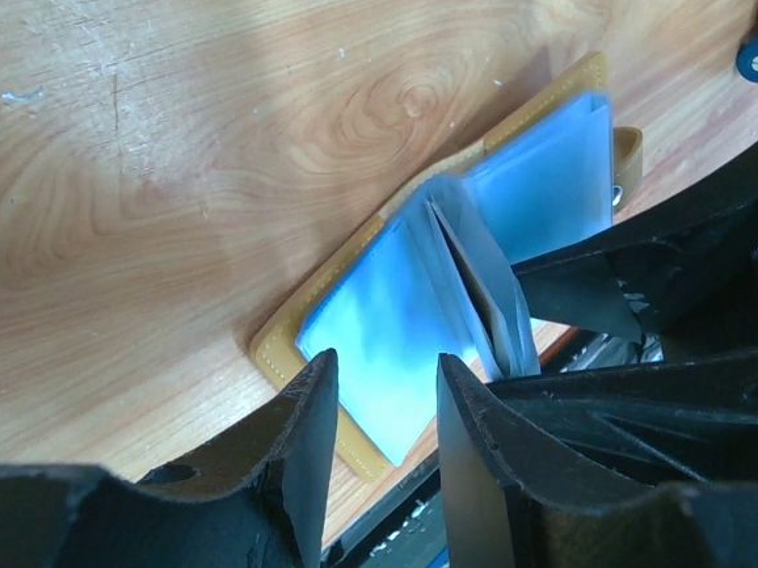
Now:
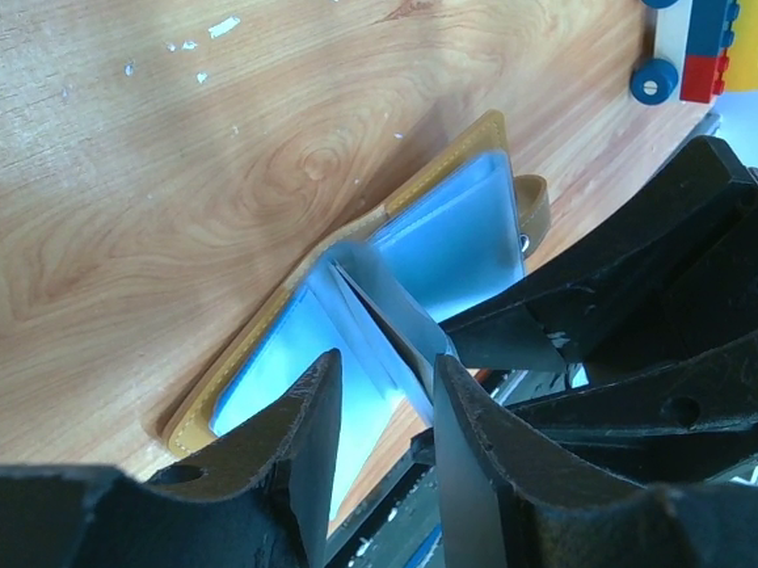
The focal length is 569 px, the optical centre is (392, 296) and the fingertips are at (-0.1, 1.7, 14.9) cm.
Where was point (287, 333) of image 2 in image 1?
[377, 262]
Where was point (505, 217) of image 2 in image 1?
[600, 163]
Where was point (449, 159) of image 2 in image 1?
[549, 98]
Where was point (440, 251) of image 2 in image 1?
[532, 192]
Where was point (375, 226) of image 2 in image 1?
[473, 161]
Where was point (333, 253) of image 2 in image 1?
[429, 187]
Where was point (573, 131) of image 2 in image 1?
[672, 103]
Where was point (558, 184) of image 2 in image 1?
[650, 158]
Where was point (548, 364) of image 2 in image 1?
[625, 328]
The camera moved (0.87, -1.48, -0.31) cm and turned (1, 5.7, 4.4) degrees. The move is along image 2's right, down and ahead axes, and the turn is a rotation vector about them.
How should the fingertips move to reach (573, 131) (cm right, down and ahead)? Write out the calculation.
Match in image 1: (672, 103)
Lens distortion: small
Without the rotation = (672, 103) rotated by (-1, -5.7, -4.4) degrees = (589, 104)
Parallax in y = 104 − 131 = -27 px
Pixels from centre = 104 − 296 = -192 px
Depth = (focal length × move down − pixels from centre × move ahead) / parallax = (569 × (-1.48) − (-192) × (-0.31)) / (-27) = (-842.12 − 59.52) / (-27) = -901.64 / (-27) = 33.4 cm
Right of the camera = (x − centre x) × depth / focal length = (573 − 392) × 33.4 / 569 = 10.6 cm
Down from the camera = (y − centre y) × depth / focal length = (131 − 296) × 33.4 / 569 = -9.7 cm
Offset = (right, down, depth) − fingertips = (10.6, -9.7, 33.4) − (-0.1, 1.7, 14.9) = (10.7, -11.4, 18.5) cm
Between the fingers? no
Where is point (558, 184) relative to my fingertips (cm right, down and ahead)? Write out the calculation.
Match in image 1: (650, 158)
Lens distortion: small
Without the rotation = (650, 158) rotated by (-1, -5.7, -4.4) degrees = (573, 157)
Parallax in y = 157 − 184 = -27 px
Pixels from centre = 157 − 296 = -139 px
Depth = (focal length × move down − pixels from centre × move ahead) / parallax = (569 × (-1.48) − (-139) × (-0.31)) / (-27) = (-842.12 − 43.09) / (-27) = -885.21 / (-27) = 32.8 cm
Right of the camera = (x − centre x) × depth / focal length = (558 − 392) × 32.8 / 569 = 9.6 cm
Down from the camera = (y − centre y) × depth / focal length = (184 − 296) × 32.8 / 569 = -6.5 cm
Offset = (right, down, depth) − fingertips = (9.6, -6.5, 32.8) − (-0.1, 1.7, 14.9) = (9.7, -8.2, 17.9) cm
Between the fingers? no
